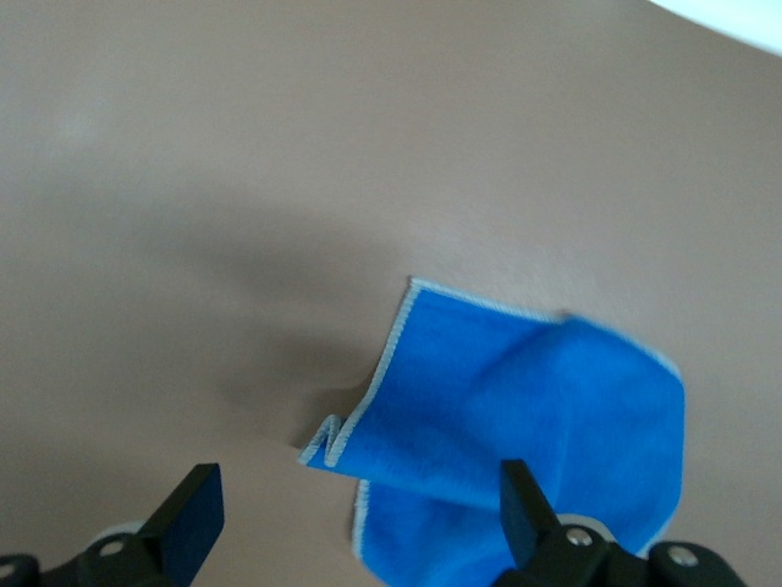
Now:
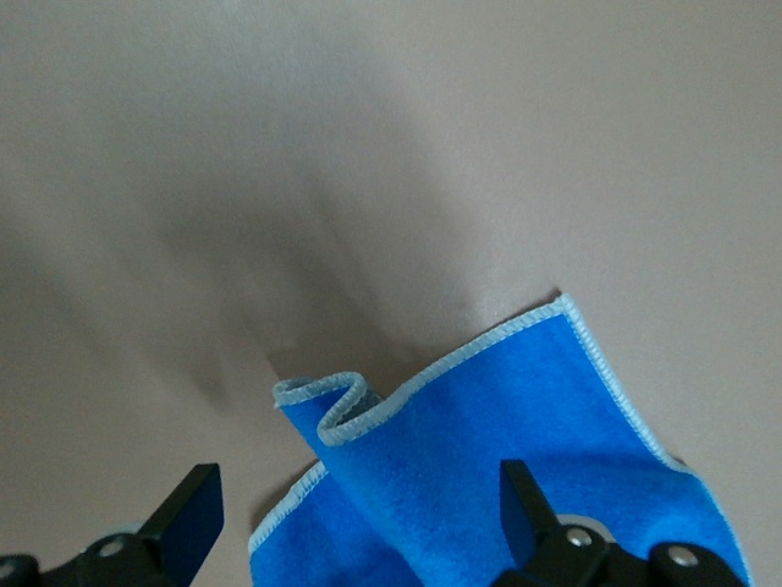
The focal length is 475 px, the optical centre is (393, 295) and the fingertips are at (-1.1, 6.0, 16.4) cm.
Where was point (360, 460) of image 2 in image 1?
[353, 461]
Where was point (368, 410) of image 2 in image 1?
[340, 431]
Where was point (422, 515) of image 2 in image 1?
[407, 464]
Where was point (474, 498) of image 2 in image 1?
[439, 433]
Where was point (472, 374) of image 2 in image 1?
[402, 362]
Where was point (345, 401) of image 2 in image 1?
[331, 436]
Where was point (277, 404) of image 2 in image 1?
[304, 464]
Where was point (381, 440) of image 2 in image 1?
[357, 442]
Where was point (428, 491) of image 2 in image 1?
[402, 449]
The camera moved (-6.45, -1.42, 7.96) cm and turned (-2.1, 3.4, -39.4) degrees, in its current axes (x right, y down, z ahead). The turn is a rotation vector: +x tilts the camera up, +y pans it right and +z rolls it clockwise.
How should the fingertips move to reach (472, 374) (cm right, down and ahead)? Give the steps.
Same point in image 1: (402, 362)
Lens distortion: small
Without the rotation = (402, 362) rotated by (2.1, -3.4, 39.4) degrees = (337, 327)
Shift in x = 337 − 472 = -135 px
Pixels from centre = 337 − 393 = -56 px
Depth = (focal length × move right − pixels from centre × move ahead) ÷ shift = (475 × (-6.45) − (-56) × 7.96) ÷ (-135) = (-3063.75 − (-445.76)) ÷ (-135) = -2617.99 ÷ (-135) = 19.4 cm
Right of the camera = (x − centre x) × depth ÷ focal length = (472 − 393) × 19.4 ÷ 475 = 3.2 cm
Down from the camera = (y − centre y) × depth ÷ focal length = (374 − 295) × 19.4 ÷ 475 = 3.2 cm
From the fingertips = (right, down, depth) − fingertips = (3.2, 3.2, 19.4) − (-1.1, 6.0, 16.4) = (4.3, -2.8, 3.0) cm
If I closed now, would that point be between the fingertips? no
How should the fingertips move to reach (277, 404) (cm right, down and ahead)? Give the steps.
Same point in image 1: (304, 464)
Lens distortion: small
Without the rotation = (304, 464) rotated by (2.1, -3.4, 39.4) degrees = (195, 344)
Shift in x = 195 − 277 = -82 px
Pixels from centre = 195 − 393 = -198 px
Depth = (focal length × move right − pixels from centre × move ahead) ÷ shift = (475 × (-6.45) − (-198) × 7.96) ÷ (-82) = (-3063.75 − (-1576.08)) ÷ (-82) = -1487.67 ÷ (-82) = 18.1 cm
Right of the camera = (x − centre x) × depth ÷ focal length = (277 − 393) × 18.1 ÷ 475 = -4.4 cm
Down from the camera = (y − centre y) × depth ÷ focal length = (404 − 295) × 18.1 ÷ 475 = 4.2 cm
From the fingertips = (right, down, depth) − fingertips = (-4.4, 4.2, 18.1) − (-1.1, 6.0, 16.4) = (-3.3, -1.8, 1.7) cm
If I closed now, would that point be between the fingertips? no
